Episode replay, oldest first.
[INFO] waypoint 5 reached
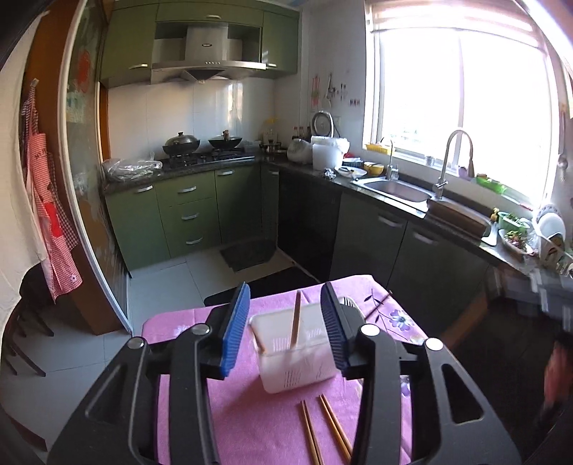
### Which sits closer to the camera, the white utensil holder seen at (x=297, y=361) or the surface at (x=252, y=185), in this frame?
The white utensil holder seen at (x=297, y=361)

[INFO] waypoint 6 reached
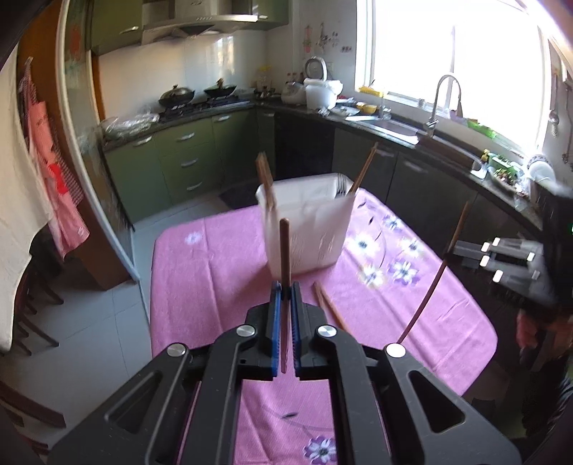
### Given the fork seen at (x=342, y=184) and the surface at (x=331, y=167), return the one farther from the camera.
The surface at (x=331, y=167)

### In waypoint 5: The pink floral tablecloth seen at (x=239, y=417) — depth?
253 mm

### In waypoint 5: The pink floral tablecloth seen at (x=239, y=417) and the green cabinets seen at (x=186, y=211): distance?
1580 mm

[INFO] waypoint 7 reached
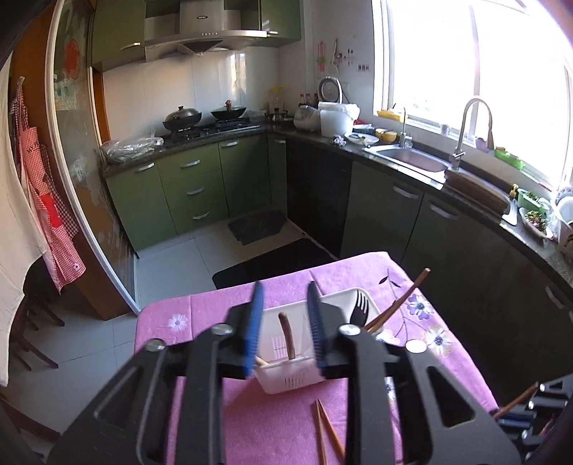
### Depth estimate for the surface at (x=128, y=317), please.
1102 mm

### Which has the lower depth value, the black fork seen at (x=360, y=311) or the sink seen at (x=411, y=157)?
The black fork

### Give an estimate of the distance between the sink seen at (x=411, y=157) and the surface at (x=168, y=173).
1592 mm

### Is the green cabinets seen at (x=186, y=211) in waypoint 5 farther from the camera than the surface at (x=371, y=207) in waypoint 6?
Yes

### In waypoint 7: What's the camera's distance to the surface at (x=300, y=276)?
465 mm

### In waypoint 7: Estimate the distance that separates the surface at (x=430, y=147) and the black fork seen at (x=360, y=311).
1312 mm

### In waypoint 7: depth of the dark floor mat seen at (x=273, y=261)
1542 mm

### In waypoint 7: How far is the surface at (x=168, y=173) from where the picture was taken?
1371 mm

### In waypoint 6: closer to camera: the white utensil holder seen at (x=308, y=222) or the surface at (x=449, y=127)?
The white utensil holder seen at (x=308, y=222)

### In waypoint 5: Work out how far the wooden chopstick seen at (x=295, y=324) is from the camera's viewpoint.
244 mm

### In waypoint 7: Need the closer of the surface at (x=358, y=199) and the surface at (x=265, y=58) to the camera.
The surface at (x=358, y=199)

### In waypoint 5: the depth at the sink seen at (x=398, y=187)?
1212 mm

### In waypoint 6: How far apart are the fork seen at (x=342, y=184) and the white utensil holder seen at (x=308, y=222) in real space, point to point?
93 mm

